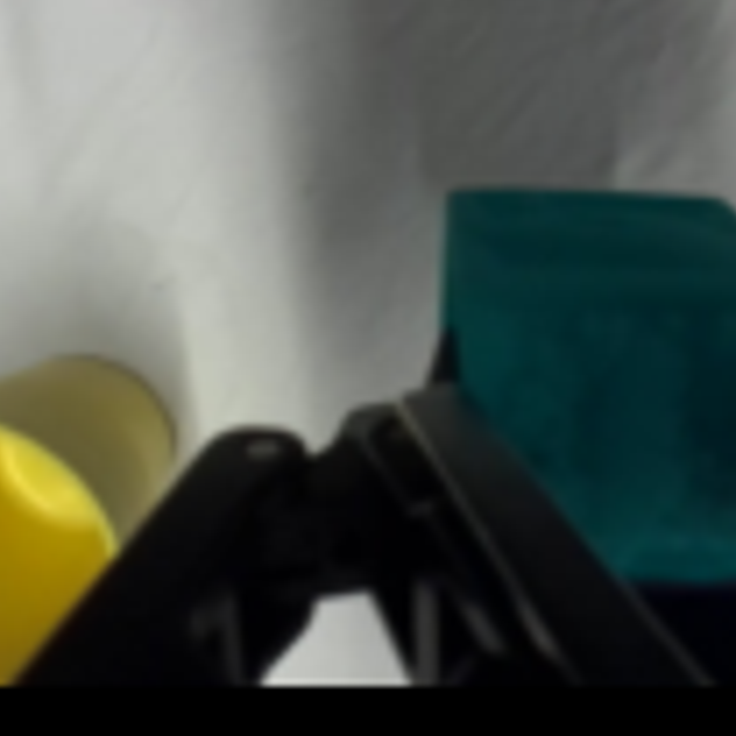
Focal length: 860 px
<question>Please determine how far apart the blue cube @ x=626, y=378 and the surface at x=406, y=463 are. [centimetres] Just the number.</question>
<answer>3.8</answer>
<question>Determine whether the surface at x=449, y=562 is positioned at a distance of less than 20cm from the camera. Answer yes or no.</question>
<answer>Yes</answer>
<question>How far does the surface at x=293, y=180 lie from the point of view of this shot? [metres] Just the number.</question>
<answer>0.253</answer>
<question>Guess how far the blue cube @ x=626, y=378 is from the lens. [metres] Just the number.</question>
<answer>0.122</answer>
